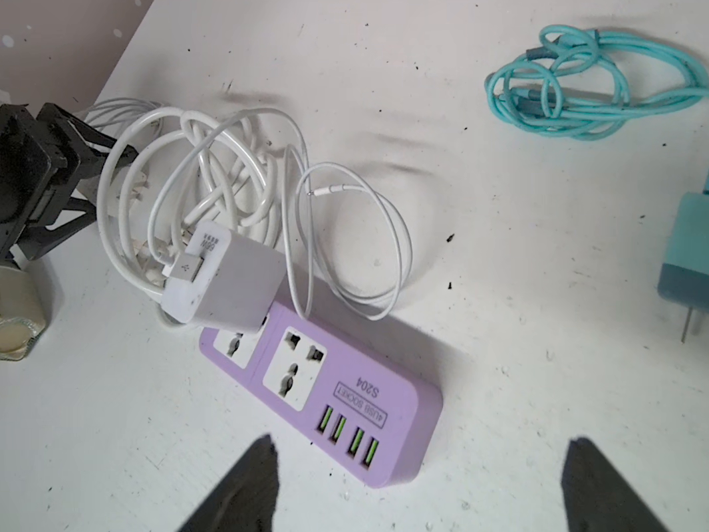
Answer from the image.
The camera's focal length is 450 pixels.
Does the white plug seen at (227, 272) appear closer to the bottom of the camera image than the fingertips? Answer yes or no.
No.
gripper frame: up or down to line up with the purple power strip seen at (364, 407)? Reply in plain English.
In gripper coordinates, the vertical direction toward the purple power strip seen at (364, 407) is down.
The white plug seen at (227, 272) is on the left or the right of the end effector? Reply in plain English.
Horizontally, the white plug seen at (227, 272) is offset from the gripper to the left.
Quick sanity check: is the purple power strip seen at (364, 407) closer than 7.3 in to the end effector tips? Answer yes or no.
Yes
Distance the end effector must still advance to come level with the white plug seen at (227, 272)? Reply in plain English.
In the pointing direction, the distance still to close between the jaws and the white plug seen at (227, 272) is 5.4 in.
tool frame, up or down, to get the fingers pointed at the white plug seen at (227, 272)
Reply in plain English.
In the end effector's frame, the vertical direction toward the white plug seen at (227, 272) is down.
